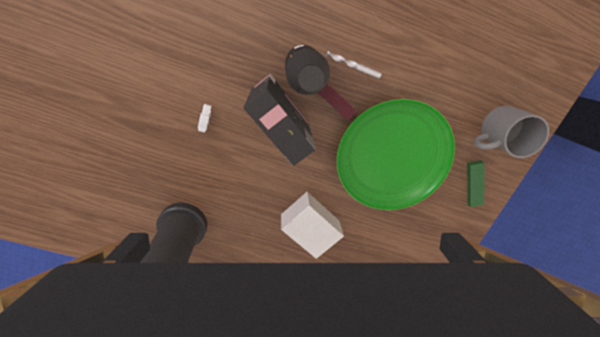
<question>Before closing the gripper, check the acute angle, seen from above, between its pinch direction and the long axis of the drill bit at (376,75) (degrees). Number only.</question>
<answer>21</answer>
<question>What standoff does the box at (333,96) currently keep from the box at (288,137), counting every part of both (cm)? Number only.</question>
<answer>4.2</answer>
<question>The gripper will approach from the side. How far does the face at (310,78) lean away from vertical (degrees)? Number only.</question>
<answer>90</answer>
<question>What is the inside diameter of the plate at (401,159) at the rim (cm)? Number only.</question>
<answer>20.4</answer>
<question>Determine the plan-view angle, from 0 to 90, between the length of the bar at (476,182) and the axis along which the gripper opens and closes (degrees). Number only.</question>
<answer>79</answer>
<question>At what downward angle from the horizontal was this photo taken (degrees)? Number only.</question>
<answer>66</answer>
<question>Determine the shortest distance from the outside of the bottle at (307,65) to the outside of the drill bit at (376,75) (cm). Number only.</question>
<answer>1.0</answer>
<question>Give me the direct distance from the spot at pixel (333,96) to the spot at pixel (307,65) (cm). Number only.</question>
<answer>15.6</answer>
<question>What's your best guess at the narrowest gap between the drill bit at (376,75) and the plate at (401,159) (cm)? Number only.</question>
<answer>3.9</answer>
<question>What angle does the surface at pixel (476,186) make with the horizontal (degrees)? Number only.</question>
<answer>0</answer>
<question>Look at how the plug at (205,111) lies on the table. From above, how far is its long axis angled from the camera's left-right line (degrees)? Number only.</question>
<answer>72</answer>
